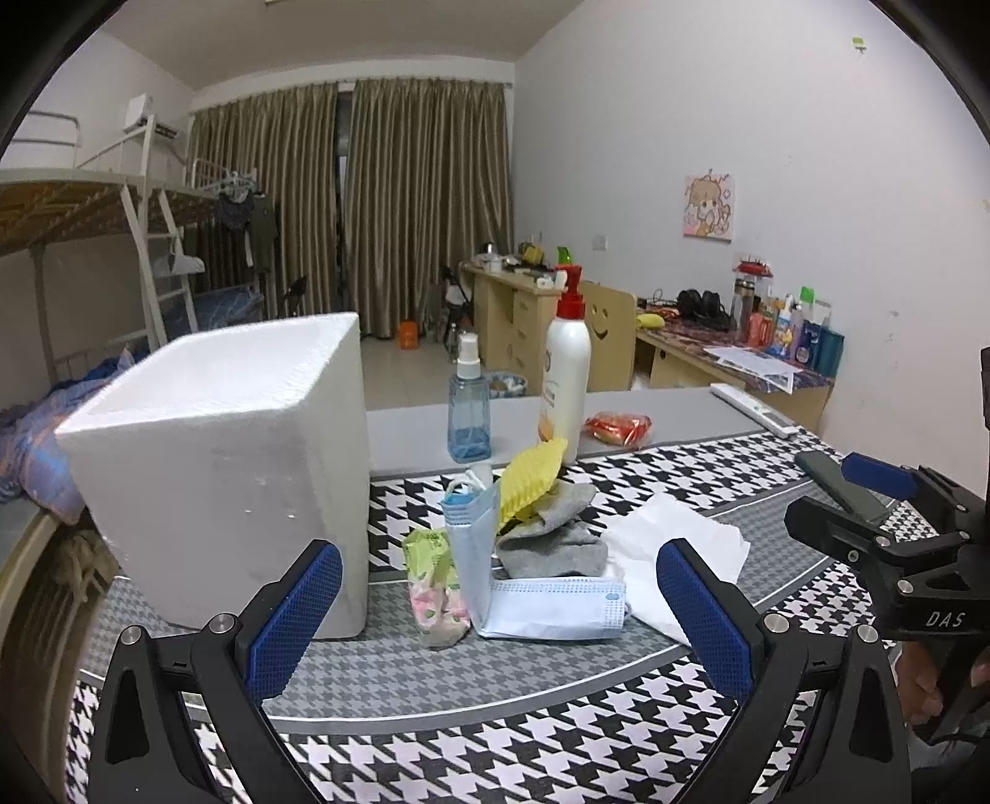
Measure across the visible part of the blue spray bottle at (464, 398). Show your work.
Real span ≈ 4.1 cm
Opposite edges: (448, 399), (490, 398)
Span in pixels = √((490 - 448)² + (399 - 398)²) = 42 px
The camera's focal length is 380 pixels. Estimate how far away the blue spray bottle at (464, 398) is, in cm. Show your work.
Distance from the camera = focal length · real span / span in pixels = 380 · 4.1 / 42 = 37.1 cm
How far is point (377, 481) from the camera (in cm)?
35.9
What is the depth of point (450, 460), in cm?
39.8
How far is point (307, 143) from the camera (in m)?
2.49
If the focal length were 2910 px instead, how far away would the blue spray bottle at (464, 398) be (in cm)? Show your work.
Distance from the camera = focal length · real span / span in pixels = 2910 · 4.1 / 42 = 284.1 cm
